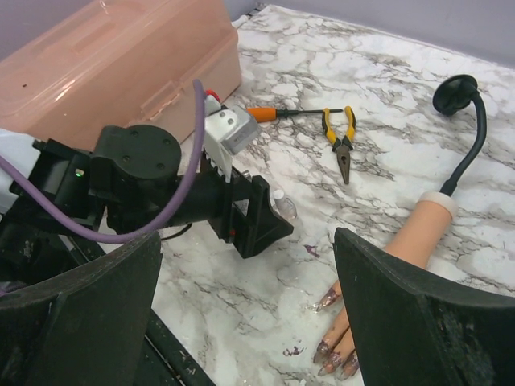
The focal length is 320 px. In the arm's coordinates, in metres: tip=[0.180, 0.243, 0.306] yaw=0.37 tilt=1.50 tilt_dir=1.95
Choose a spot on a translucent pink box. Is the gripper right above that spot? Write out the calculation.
Translucent pink box: pixel (121, 63)
Where the gripper would land: (299, 348)
Error right in the image ≈ -0.210 m
Error up in the image ≈ 0.346 m
Image right, in the arm's axes = (cos(yaw), sin(yaw)) = (cos(0.37), sin(0.37)) = (0.932, 0.362)
Image up, in the arm's axes = (-sin(yaw), cos(yaw)) = (-0.362, 0.932)
Move = error right × image right + error up × image up = -0.210 × (0.932, 0.362) + 0.346 × (-0.362, 0.932) = (-0.321, 0.246) m
Target = tip + move = (0.180, 0.243) + (-0.321, 0.246) = (-0.141, 0.489) m
Distance to move = √((-0.321)² + 0.246²) = 0.404 m
Lined up (within 0.02 m)? 0.404 ≥ 0.02, so no
